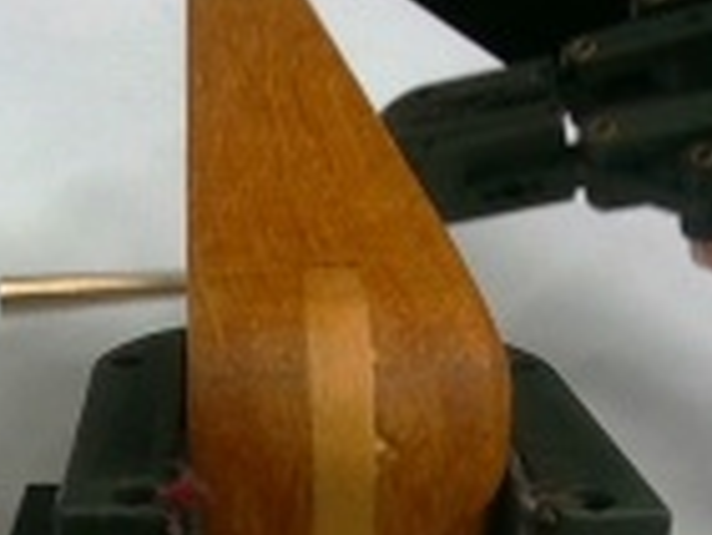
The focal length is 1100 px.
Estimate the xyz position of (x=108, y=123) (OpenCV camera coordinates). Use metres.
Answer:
(-0.080, -0.046, 0.351)

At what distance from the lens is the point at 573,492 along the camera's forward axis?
81 millimetres

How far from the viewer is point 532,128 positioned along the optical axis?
0.25 m

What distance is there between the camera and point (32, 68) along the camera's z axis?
0.36 metres

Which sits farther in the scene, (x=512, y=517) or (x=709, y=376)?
(x=709, y=376)

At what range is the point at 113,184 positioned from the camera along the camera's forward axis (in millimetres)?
330

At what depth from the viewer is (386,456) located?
0.08 metres

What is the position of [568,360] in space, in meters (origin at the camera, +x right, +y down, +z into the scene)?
(0.065, 0.030, 0.355)

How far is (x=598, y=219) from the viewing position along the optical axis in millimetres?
425

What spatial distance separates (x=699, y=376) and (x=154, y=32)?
22.2cm

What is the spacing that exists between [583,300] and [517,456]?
11.94 inches

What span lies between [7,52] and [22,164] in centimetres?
5.5

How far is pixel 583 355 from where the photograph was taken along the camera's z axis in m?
0.36

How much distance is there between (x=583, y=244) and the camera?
0.41 metres

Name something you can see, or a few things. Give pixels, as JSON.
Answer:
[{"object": "thin brass rod", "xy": [93, 290]}]
